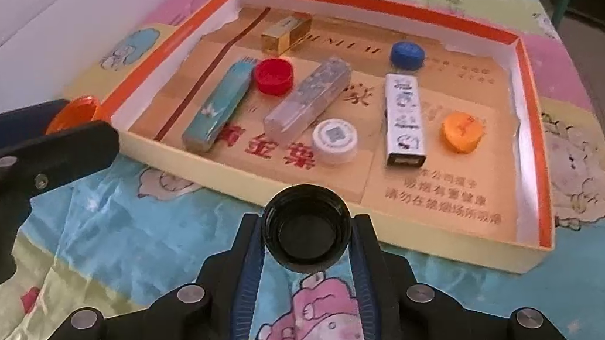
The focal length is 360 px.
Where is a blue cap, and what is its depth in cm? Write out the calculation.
Location: (407, 54)
Opposite edges: (389, 56), (425, 56)
Span in the image = 425 - 389 = 36 px
Actual span ≈ 3.1 cm
Distance = focal length × actual span / span in the image = 360 × 3.1 / 36 = 31.0 cm
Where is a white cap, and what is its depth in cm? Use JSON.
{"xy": [335, 141], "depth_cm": 22.8}
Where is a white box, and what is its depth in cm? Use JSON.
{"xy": [405, 120], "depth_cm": 24.1}
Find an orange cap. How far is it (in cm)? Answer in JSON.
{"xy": [462, 133], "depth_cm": 23.5}
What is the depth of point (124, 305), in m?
0.164
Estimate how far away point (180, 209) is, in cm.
20.3
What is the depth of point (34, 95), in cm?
25.9
